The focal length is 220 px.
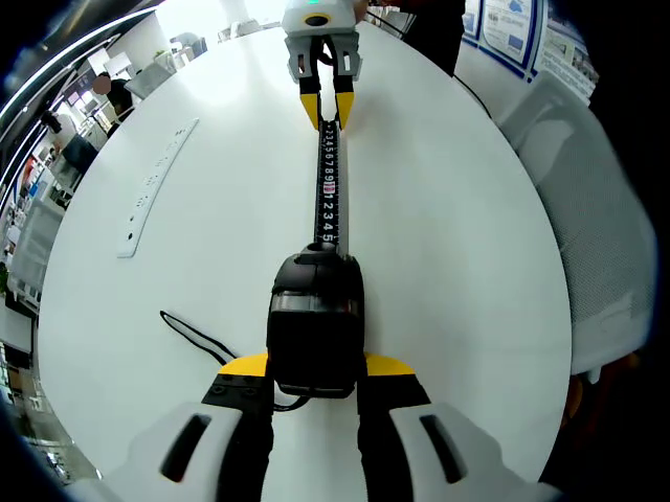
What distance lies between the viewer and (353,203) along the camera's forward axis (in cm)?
20.7

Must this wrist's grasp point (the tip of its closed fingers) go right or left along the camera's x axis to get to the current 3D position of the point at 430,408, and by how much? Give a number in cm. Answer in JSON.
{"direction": "right", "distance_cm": 3.2}

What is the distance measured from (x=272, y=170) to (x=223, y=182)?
63mm

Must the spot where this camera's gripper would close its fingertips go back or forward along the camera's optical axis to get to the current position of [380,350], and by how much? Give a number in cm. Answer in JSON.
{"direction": "forward", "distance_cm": 3.9}

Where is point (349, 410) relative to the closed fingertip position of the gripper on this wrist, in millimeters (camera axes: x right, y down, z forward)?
(14, 59, 21)

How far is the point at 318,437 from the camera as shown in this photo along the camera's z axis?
129 mm

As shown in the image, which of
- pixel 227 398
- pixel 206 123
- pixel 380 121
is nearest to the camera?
pixel 227 398

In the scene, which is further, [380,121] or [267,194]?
[380,121]

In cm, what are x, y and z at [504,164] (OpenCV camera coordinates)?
(26.1, -13.3, 22.5)

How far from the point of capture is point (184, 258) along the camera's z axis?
197 millimetres

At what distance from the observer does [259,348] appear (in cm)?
16.1

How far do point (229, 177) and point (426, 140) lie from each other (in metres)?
0.26

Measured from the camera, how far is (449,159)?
8.95 inches

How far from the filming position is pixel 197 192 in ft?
0.76

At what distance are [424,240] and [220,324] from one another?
0.20m

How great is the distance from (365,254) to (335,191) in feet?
0.22

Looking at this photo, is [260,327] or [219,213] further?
[219,213]

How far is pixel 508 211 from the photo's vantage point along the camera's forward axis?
19.4cm

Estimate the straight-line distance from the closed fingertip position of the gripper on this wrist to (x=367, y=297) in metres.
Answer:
0.07

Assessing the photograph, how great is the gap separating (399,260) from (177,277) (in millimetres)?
216

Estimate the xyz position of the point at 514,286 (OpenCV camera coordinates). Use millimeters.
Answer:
(190, 31, 162)

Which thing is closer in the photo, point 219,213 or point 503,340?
point 503,340

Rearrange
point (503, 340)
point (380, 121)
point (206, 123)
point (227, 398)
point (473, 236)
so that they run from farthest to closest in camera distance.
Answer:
point (206, 123) → point (380, 121) → point (473, 236) → point (503, 340) → point (227, 398)

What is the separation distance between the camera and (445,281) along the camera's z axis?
171 mm

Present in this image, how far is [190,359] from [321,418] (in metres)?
0.13

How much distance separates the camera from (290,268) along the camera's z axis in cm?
9.7

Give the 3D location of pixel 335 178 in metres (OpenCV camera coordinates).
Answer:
(0.009, -0.075, 0.207)
